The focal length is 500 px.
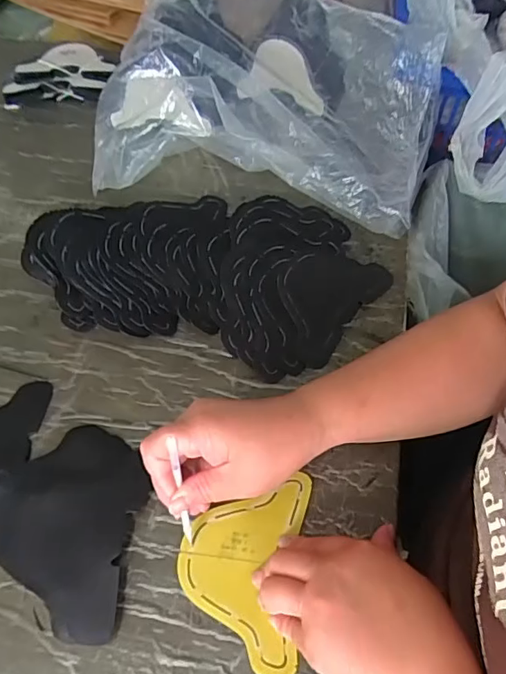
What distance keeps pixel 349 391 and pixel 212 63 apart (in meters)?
0.42

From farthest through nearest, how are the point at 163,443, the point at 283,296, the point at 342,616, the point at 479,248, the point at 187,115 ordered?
the point at 479,248
the point at 187,115
the point at 283,296
the point at 163,443
the point at 342,616

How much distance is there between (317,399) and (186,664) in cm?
20.1

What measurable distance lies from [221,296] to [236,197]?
0.17m

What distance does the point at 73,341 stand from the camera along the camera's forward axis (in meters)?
0.49

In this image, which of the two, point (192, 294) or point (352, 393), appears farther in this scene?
point (192, 294)

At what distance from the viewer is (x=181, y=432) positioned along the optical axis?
325 mm

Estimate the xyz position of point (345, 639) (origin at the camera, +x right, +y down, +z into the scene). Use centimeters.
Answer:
(5.2, 16.9, 27.7)

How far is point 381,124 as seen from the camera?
23.04 inches

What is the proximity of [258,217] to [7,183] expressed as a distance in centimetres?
31.9

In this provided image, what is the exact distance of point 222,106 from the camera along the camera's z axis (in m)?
0.57

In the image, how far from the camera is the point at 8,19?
2.867 ft

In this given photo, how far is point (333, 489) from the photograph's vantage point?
401 mm

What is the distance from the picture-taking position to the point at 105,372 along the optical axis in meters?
0.47

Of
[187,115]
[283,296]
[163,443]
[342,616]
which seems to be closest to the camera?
[342,616]

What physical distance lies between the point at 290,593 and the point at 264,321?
0.801 ft

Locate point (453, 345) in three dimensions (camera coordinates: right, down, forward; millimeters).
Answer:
(150, 6, 371)

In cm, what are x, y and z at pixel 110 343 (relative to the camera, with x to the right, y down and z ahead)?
(-13.7, 0.7, 49.3)

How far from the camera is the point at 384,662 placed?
10.55 inches

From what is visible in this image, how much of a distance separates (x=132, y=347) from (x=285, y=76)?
1.265ft

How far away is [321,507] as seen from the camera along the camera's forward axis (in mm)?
394

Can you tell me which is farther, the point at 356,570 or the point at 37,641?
the point at 37,641

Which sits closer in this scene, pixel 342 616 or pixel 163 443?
pixel 342 616
